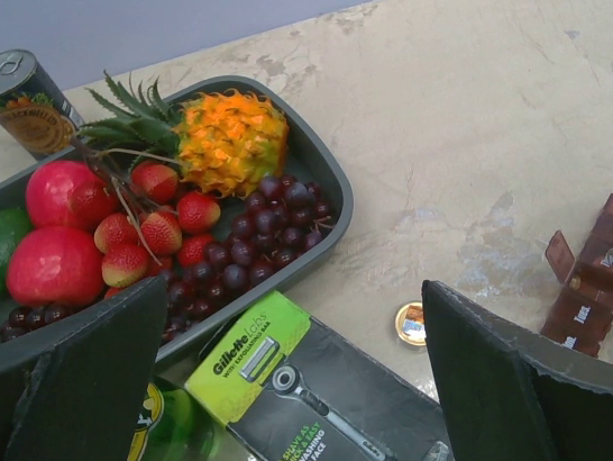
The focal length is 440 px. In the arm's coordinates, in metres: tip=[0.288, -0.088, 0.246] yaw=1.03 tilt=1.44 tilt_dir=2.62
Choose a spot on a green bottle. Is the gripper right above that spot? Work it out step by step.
Green bottle: pixel (171, 445)
Spot straight below the gripper: (340, 403)
Gap right in the image: about -0.103 m
Gap up in the image: about -0.028 m
Image right, in the arm's axes = (cos(yaw), sin(yaw)) = (cos(1.03), sin(1.03)) = (0.515, 0.857)
Image up, in the arm's axes = (-sin(yaw), cos(yaw)) = (-0.857, 0.515)
Move = gap right * image right + gap up * image up = -0.103 * (0.515, 0.857) + (-0.028) * (-0.857, 0.515) = (-0.029, -0.103) m
Target = tip + move = (0.288, -0.088) + (-0.029, -0.103) = (0.259, -0.191) m
Distance to move = sqrt((-0.029)^2 + (-0.103)^2) = 0.107 m
Lined up (within 0.02 m)? 0.107 >= 0.02, so no
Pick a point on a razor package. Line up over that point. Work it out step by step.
Razor package: pixel (316, 408)
Spot straight below the gripper: (340, 403)
Gap right in the image: about -0.017 m
Gap up in the image: about -0.003 m
Image right, in the arm's axes = (cos(yaw), sin(yaw)) = (cos(1.03), sin(1.03)) = (0.515, 0.857)
Image up, in the arm's axes = (-sin(yaw), cos(yaw)) = (-0.857, 0.515)
Move = gap right * image right + gap up * image up = -0.017 * (0.515, 0.857) + (-0.003) * (-0.857, 0.515) = (-0.006, -0.016) m
Target = tip + move = (0.288, -0.088) + (-0.006, -0.016) = (0.282, -0.104) m
Distance to move = sqrt((-0.006)^2 + (-0.016)^2) = 0.017 m
Already lined up (within 0.02 m)? 0.017 < 0.02, so yes
